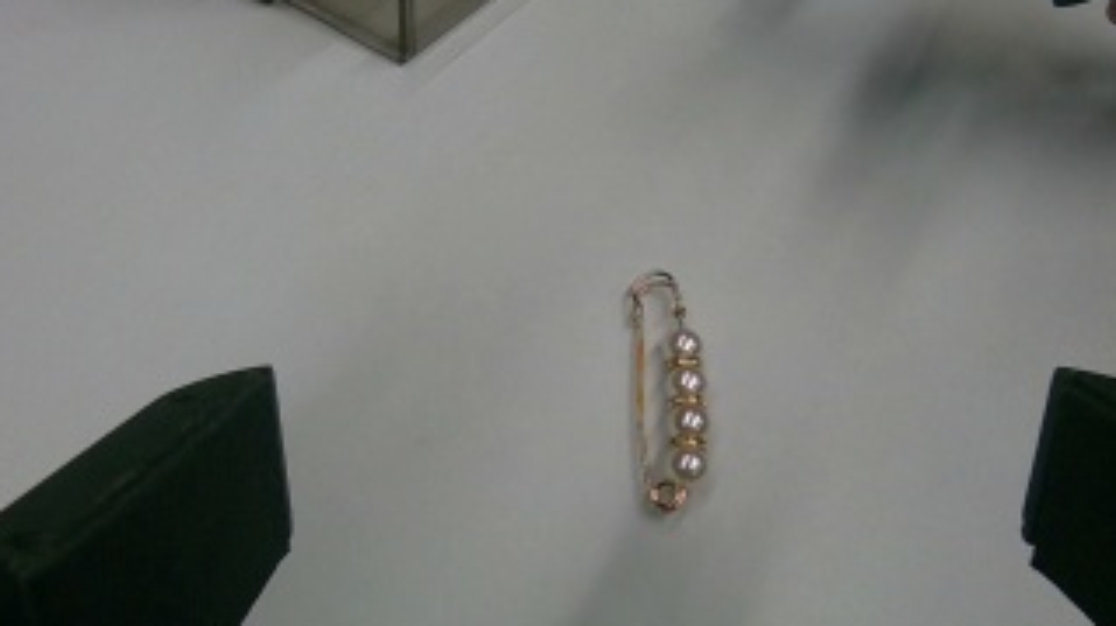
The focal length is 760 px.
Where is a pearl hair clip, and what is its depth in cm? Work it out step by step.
Location: (666, 491)
Opposite edges: (636, 393), (706, 388)
Apparent size = sqrt((706 - 636)^2 + (393 - 388)^2) = 70 px
Physical size ≈ 2.0 cm
Distance from the camera = focal length * physical size / apparent size = 760 * 2.0 / 70 = 21.7 cm
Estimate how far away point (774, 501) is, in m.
0.21
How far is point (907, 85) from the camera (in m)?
0.32
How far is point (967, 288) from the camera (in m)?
0.26
